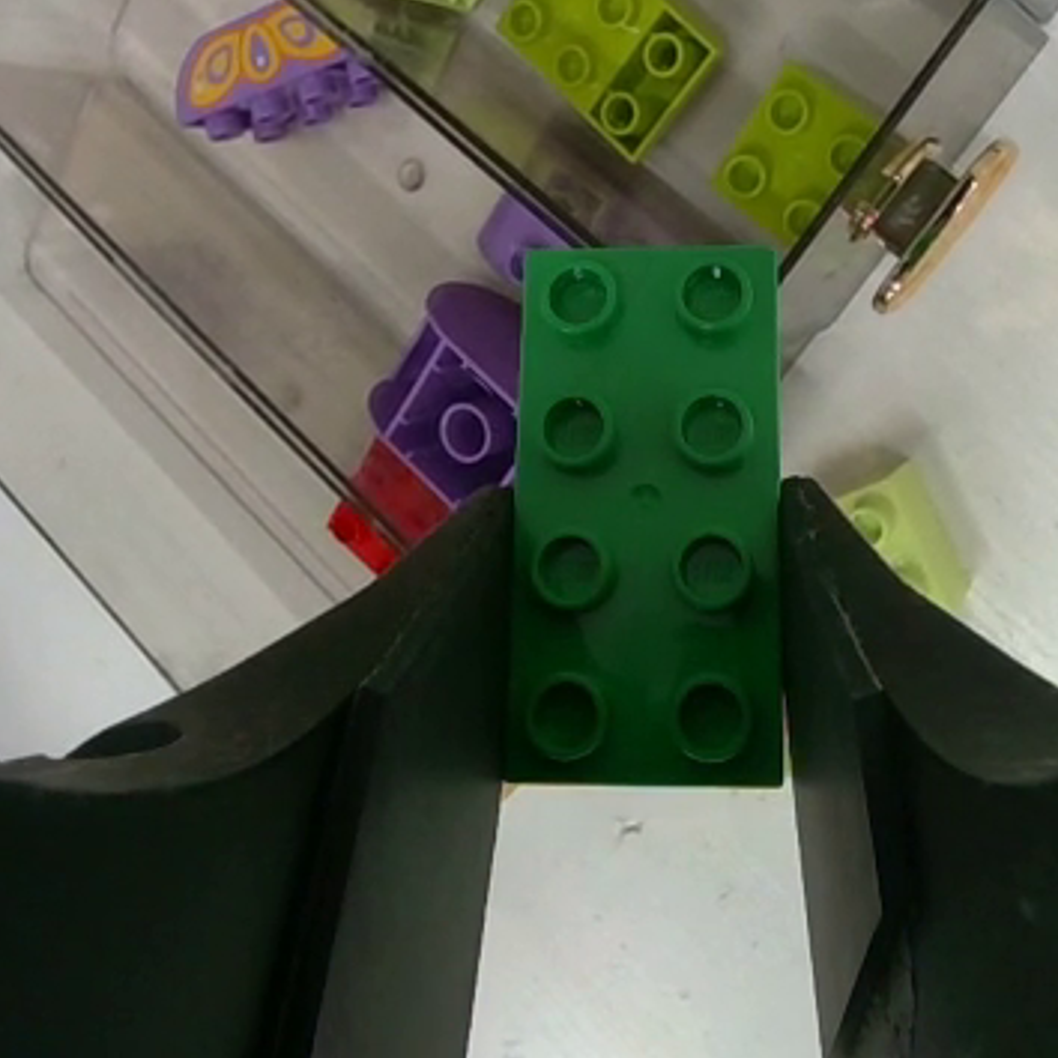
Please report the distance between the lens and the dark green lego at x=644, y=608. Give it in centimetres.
I'd estimate 13.2cm.
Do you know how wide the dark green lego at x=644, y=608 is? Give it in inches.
That'd be about 1.2in.
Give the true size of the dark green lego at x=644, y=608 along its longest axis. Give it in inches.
Somewhere around 2.4in.
